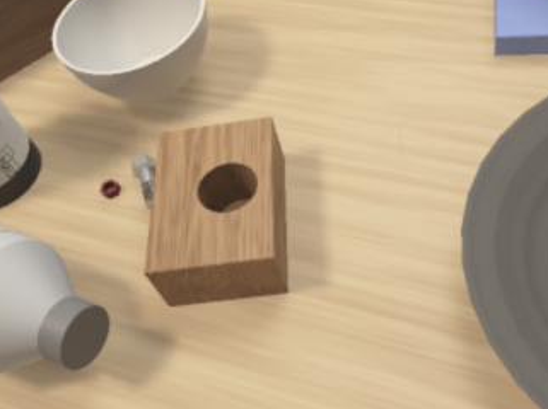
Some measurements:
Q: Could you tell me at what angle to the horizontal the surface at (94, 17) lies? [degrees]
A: 71
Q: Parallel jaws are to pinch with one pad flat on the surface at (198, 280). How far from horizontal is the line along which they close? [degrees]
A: 0
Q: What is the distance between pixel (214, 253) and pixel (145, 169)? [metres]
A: 0.095
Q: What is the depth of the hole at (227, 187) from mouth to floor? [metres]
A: 0.031
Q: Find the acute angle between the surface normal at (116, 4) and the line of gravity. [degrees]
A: 71
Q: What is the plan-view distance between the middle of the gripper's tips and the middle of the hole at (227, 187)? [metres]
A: 0.177
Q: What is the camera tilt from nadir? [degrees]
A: 38
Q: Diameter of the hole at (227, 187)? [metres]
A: 0.030
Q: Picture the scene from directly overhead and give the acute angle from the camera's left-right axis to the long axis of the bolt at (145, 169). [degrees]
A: 74
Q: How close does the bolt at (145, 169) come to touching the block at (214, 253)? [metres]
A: 0.008
